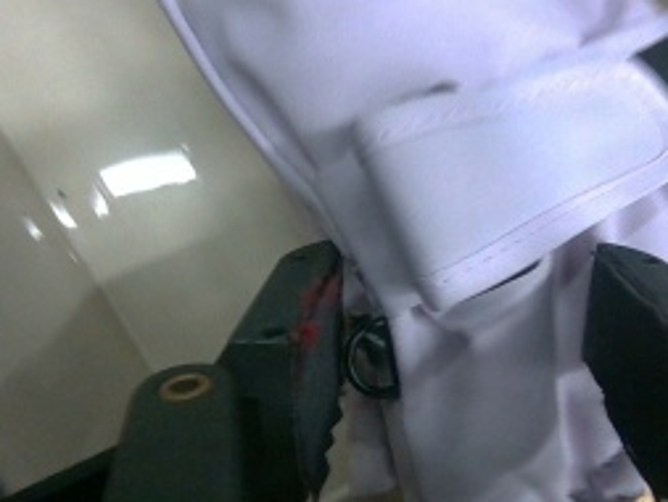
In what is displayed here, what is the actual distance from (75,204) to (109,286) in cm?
2.4

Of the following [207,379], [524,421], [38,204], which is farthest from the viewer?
[38,204]

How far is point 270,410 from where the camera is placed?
7.2cm

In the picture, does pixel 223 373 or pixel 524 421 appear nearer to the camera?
pixel 223 373

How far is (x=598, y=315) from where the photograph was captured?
0.284 feet

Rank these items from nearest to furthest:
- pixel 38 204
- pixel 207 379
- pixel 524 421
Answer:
pixel 207 379, pixel 524 421, pixel 38 204

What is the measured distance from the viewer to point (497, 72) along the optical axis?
9.5 cm

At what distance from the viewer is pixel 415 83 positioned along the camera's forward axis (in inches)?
3.64

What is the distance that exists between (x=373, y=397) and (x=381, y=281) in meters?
0.021

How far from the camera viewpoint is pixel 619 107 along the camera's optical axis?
0.096 m

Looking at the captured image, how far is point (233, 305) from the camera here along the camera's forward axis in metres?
0.159

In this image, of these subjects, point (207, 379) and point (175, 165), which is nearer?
point (207, 379)

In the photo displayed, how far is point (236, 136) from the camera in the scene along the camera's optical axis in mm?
168

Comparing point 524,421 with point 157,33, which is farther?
point 157,33

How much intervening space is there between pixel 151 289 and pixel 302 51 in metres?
0.088

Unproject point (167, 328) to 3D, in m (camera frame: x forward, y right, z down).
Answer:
(0.157, -0.043, 0.021)

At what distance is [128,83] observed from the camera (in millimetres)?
169

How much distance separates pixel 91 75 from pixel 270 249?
0.224 feet

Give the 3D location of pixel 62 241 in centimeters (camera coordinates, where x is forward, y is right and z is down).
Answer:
(15.8, -6.9, -0.2)

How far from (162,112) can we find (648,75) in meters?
0.125

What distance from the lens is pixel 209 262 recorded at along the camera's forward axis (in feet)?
0.528

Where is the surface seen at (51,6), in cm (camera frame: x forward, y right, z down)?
(17.1, -7.7, -6.7)
